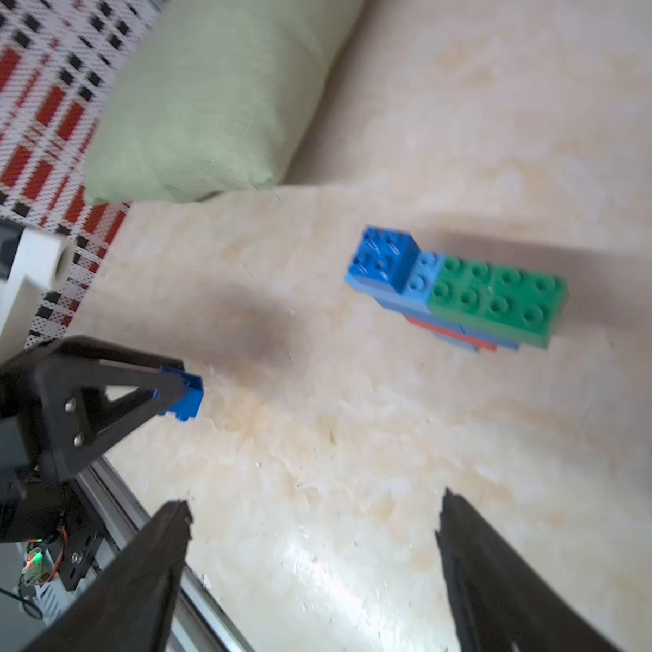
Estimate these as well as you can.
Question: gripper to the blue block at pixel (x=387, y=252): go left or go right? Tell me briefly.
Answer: Easy: right.

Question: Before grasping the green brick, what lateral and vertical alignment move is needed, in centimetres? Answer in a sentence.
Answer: Shift 10.3 cm to the right and 1.1 cm up.

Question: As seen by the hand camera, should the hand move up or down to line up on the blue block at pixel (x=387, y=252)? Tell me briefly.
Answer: Direction: up.

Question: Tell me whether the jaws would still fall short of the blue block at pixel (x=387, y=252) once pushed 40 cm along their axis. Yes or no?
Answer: No

